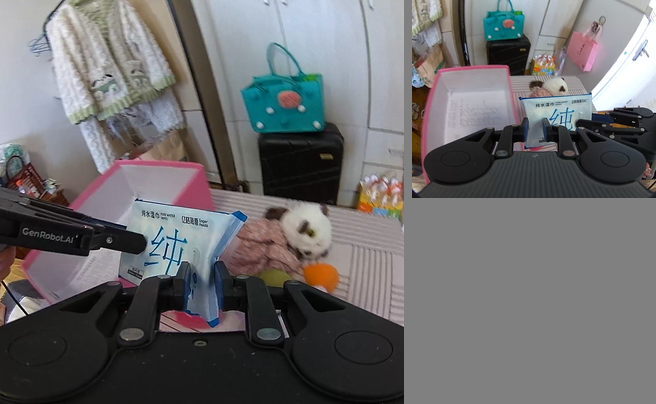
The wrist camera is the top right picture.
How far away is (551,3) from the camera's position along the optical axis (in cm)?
76.7

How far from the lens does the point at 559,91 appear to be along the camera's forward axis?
353 mm

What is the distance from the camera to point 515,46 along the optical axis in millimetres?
826

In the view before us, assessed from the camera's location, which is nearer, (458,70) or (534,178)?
(534,178)

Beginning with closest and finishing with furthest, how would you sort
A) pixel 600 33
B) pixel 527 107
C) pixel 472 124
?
pixel 527 107 < pixel 472 124 < pixel 600 33

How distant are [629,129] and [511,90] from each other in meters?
0.237

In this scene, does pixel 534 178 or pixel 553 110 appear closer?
pixel 534 178

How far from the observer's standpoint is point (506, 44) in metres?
0.791

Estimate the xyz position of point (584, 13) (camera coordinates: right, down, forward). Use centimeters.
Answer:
(49.1, -80.5, 84.4)

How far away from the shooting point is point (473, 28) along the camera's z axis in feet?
2.483

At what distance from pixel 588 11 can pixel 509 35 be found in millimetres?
792

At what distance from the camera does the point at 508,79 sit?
0.270 metres

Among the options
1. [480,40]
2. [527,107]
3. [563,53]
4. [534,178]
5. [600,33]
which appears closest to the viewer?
[534,178]

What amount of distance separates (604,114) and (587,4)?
1.165 meters

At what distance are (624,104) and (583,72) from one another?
39.23 inches

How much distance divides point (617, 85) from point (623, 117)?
968 mm

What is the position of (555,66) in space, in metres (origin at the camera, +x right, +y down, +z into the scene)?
(0.241, -0.335, 1.313)

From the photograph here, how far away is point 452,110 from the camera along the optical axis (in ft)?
0.906

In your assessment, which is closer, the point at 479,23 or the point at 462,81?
the point at 462,81

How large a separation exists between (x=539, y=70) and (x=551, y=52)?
0.888 feet

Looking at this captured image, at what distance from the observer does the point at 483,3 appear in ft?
1.986

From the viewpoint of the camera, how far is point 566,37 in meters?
1.145

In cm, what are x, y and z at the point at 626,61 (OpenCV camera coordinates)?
(68.5, -24.5, 62.1)
